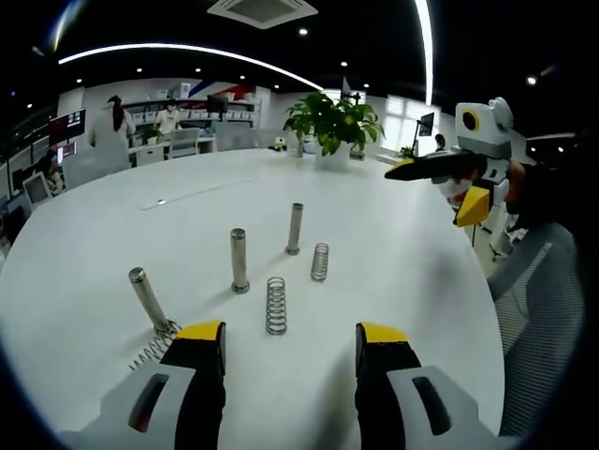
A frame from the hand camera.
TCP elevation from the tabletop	1 inch
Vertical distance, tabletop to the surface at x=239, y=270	1 inch
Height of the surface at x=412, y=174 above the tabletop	4 inches
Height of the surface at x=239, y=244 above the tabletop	2 inches
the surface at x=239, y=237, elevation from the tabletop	2 inches
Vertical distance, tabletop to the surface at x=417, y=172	4 inches
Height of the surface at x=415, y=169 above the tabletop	5 inches
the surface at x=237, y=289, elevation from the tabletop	0 inches
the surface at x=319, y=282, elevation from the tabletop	0 inches
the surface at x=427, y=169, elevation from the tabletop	5 inches
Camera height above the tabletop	5 inches
